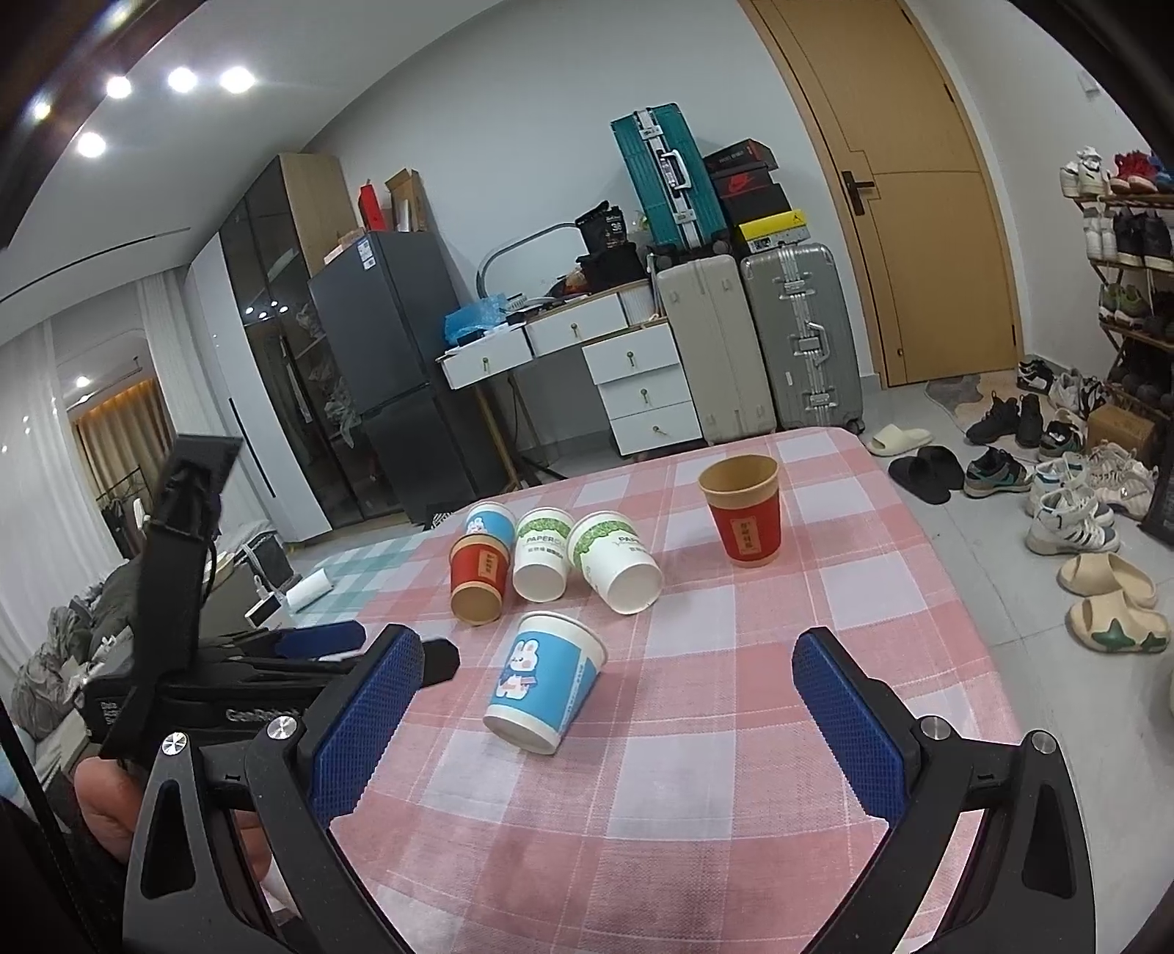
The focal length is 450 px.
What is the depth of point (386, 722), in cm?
8.8
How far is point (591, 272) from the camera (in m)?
1.611
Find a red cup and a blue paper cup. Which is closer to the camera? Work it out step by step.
Red cup: at (748, 528), depth ≈ 37.6 cm
Blue paper cup: at (556, 660), depth ≈ 29.2 cm
Comparison: 29.2 < 37.6
Closer: blue paper cup
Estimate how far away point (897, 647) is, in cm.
25.8
